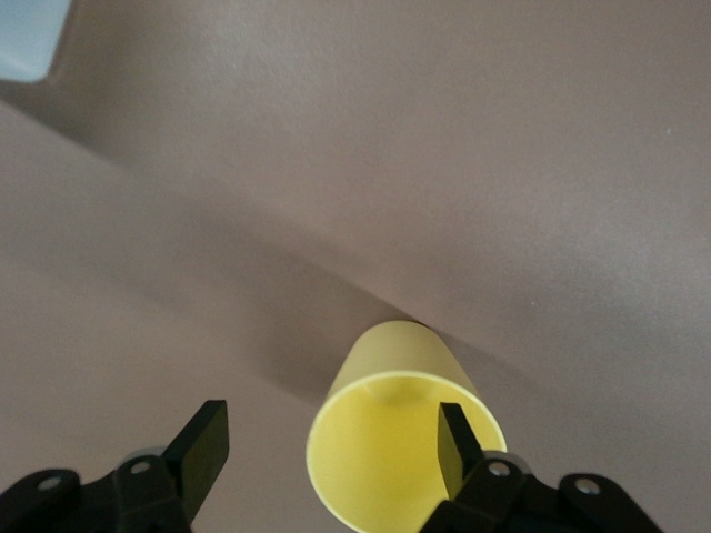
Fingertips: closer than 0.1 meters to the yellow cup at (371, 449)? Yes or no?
yes
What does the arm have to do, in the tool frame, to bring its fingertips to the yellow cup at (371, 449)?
0.016 meters to the right, 0.031 meters down, 0.047 meters forward
